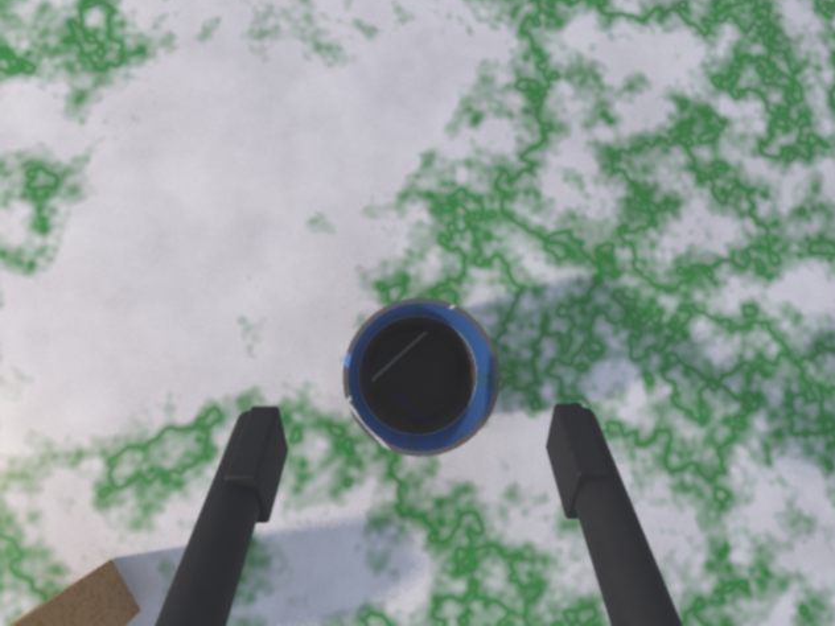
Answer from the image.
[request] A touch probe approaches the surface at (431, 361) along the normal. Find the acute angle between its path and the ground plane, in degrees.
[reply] around 90°
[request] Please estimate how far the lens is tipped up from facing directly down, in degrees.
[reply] around 7°
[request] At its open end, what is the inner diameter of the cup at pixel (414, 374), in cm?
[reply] around 4.9 cm
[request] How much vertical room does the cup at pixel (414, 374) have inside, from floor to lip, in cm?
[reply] around 5.1 cm
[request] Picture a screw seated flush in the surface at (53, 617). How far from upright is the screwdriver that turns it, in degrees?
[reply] around 90°
